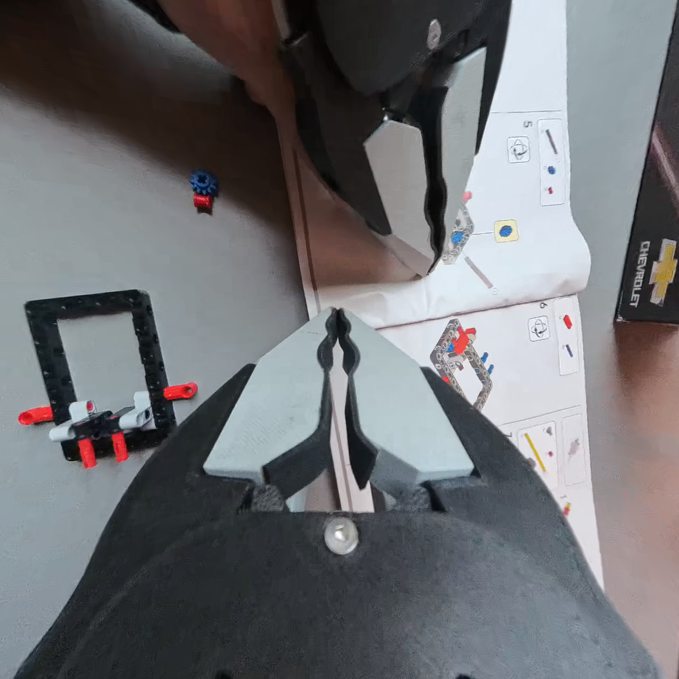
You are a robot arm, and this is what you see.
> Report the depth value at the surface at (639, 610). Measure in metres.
0.248
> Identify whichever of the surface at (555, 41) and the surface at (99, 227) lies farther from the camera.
surface at (555, 41)
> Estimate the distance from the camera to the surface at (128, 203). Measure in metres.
0.155
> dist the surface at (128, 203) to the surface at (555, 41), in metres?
0.279
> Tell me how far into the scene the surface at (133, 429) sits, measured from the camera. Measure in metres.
0.166
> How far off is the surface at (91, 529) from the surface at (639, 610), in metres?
0.434
